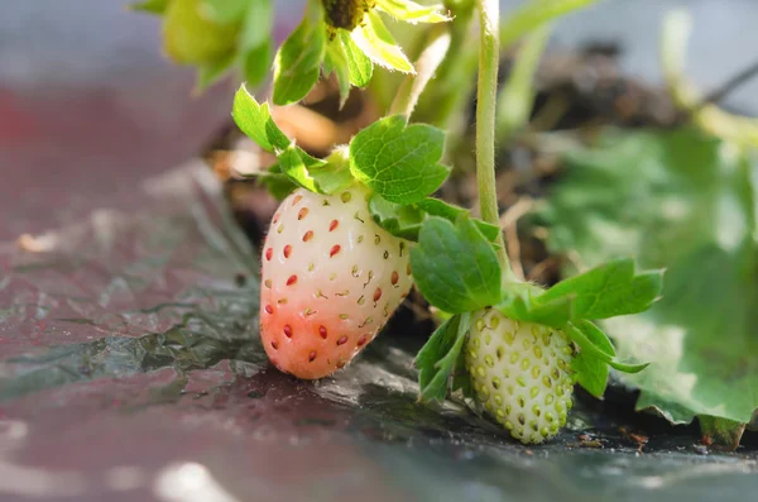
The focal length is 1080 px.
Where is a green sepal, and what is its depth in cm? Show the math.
Location: (441, 358)
Endpoints: (423, 401), (461, 314)
Apparent span = sqrt((461 - 423)^2 + (401 - 314)^2) = 95 px
Physical span: about 1.6 cm
Depth = focal length * physical span / apparent span = 1080 * 1.6 / 95 = 18.2 cm
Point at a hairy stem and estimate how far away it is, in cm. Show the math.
Location: (422, 71)
Endpoints: (396, 114), (446, 27)
Apparent span = sqrt((446 - 396)^2 + (114 - 27)^2) = 100 px
Physical span: about 1.9 cm
Depth = focal length * physical span / apparent span = 1080 * 1.9 / 100 = 20.5 cm
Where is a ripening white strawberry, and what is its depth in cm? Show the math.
Location: (326, 282)
Endpoints: (303, 376), (354, 186)
Apparent span = sqrt((354 - 303)^2 + (376 - 186)^2) = 197 px
Physical span: about 3.3 cm
Depth = focal length * physical span / apparent span = 1080 * 3.3 / 197 = 18.1 cm
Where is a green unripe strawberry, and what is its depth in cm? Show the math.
Location: (521, 374)
Endpoints: (484, 310), (555, 434)
Apparent span = sqrt((555 - 484)^2 + (434 - 310)^2) = 143 px
Physical span: about 2.3 cm
Depth = focal length * physical span / apparent span = 1080 * 2.3 / 143 = 17.4 cm
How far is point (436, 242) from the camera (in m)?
0.172
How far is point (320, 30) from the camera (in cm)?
18.2
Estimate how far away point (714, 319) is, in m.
0.244
